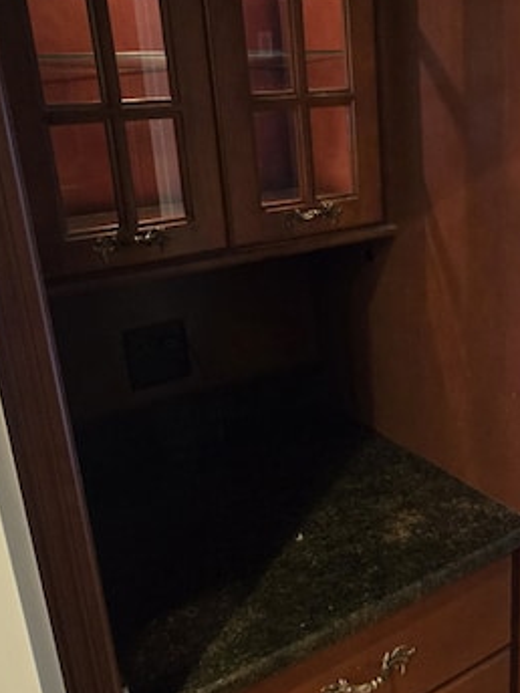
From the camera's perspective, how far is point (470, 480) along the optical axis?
1226mm

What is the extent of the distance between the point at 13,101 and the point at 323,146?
484 millimetres

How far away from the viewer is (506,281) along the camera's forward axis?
40.7 inches

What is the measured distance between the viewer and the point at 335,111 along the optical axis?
116cm

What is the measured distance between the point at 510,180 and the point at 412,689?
2.57 ft

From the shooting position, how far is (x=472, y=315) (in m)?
1.12

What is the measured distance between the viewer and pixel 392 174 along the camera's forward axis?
1211 millimetres

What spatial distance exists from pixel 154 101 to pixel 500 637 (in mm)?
1012

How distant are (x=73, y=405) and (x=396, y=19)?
0.90m

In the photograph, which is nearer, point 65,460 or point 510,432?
point 65,460

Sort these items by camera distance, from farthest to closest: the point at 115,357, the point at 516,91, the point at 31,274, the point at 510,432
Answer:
the point at 115,357
the point at 510,432
the point at 516,91
the point at 31,274

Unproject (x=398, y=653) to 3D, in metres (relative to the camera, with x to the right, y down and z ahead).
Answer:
(0.21, 0.45, 1.06)

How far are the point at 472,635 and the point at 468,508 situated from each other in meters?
0.20

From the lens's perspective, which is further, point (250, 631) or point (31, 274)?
point (250, 631)

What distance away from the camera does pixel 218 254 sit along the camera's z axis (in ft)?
3.60

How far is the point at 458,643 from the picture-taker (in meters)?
1.12

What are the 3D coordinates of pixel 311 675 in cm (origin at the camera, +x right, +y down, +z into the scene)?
(8, 45, 99)

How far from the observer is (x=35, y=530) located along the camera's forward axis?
0.72 m

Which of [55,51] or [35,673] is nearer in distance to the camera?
[35,673]

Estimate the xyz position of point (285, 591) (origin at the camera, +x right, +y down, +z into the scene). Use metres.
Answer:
(0.04, 0.35, 1.05)

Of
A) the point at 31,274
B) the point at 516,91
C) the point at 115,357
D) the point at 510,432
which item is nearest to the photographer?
the point at 31,274

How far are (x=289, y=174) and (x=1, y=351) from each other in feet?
2.05

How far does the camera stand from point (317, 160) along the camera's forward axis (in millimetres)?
1167
